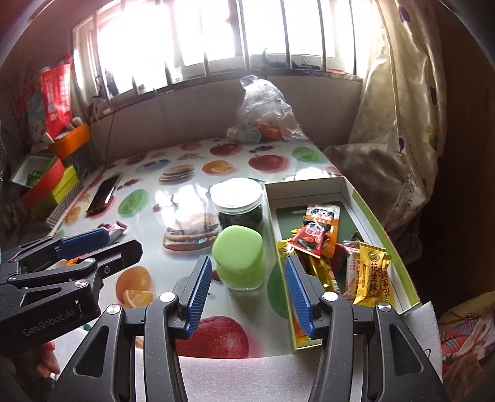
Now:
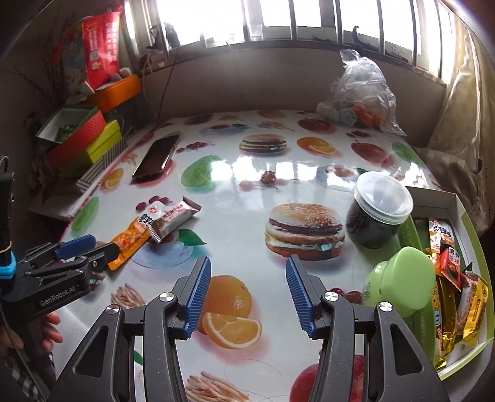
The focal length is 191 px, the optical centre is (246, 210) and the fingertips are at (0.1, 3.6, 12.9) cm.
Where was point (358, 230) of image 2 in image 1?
[225, 225]
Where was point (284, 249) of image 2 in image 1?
[173, 245]
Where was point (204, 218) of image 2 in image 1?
[129, 234]
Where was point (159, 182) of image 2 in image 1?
[104, 214]
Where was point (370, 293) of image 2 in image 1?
[218, 268]
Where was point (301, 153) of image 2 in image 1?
[202, 177]
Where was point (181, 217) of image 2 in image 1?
[114, 235]
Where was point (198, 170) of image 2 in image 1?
[129, 201]
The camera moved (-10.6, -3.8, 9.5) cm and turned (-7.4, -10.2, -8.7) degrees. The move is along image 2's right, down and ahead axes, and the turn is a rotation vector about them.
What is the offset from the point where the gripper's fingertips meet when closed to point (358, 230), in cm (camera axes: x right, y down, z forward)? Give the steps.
In image 1: (225, 225)
Lens distortion: too large to triangulate
Estimated depth: about 18.4 cm
Right of the camera: about 12.4 cm
Down from the camera: about 2.2 cm
Offset = (right, down, depth) - fingertips = (12.4, 2.2, 18.4) - (0.1, 3.6, 12.9) = (12.3, -1.4, 5.5) cm
Between the fingers? no
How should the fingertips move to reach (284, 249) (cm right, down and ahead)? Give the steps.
In image 1: (173, 245)
Lens distortion: too large to triangulate
Estimated depth: about 19.9 cm
Right of the camera = (x - centre x) * depth / focal length = (284 - 246) * 19.9 / 191 = 4.0 cm
Down from the camera = (y - centre y) * depth / focal length = (249 - 210) * 19.9 / 191 = 4.1 cm
Offset = (right, down, depth) - fingertips = (4.0, 4.1, 19.9) - (0.1, 3.6, 12.9) = (3.9, 0.5, 7.0) cm
Between the fingers? no
